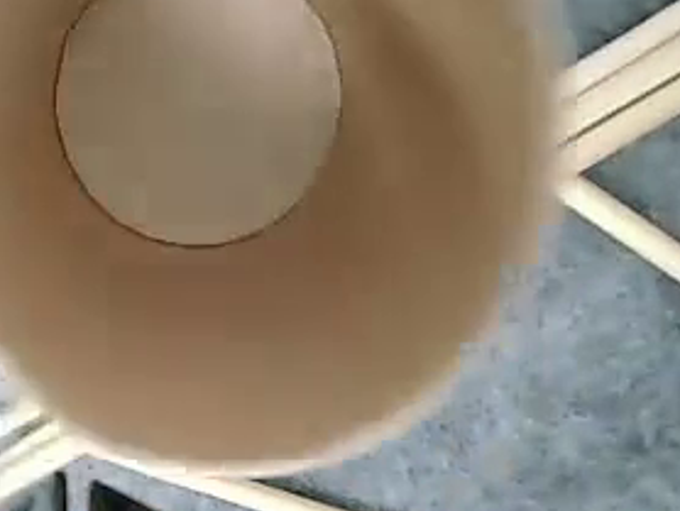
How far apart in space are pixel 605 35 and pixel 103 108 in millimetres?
92

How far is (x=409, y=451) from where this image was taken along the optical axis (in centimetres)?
23.0

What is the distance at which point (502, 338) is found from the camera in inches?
8.94

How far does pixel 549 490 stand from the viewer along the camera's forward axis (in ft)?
0.77

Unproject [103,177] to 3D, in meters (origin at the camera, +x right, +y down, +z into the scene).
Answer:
(-0.045, -0.015, 0.210)

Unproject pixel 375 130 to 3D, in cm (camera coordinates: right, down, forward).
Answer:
(0.6, -2.1, 19.3)

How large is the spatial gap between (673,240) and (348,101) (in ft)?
0.22

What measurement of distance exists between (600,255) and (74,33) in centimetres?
10.9

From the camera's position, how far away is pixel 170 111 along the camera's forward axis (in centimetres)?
20.9

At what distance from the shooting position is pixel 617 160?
8.67 inches

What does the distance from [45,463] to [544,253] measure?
0.11 m

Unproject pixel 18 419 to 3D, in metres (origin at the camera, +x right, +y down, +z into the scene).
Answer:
(-0.066, 0.033, 0.219)

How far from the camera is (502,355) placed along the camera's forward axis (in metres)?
0.23

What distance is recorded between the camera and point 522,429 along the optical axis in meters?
0.23

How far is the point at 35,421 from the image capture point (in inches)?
8.74

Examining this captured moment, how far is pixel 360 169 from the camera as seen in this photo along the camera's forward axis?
0.644 ft
